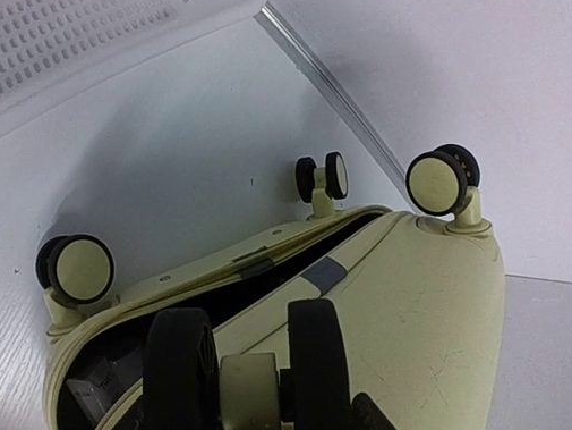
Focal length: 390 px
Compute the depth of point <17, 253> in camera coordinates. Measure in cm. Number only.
27.1
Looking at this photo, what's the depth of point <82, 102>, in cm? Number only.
30.3
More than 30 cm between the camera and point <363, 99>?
yes
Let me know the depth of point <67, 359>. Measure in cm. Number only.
20.3
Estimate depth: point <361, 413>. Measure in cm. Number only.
8.2
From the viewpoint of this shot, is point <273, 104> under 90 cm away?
yes
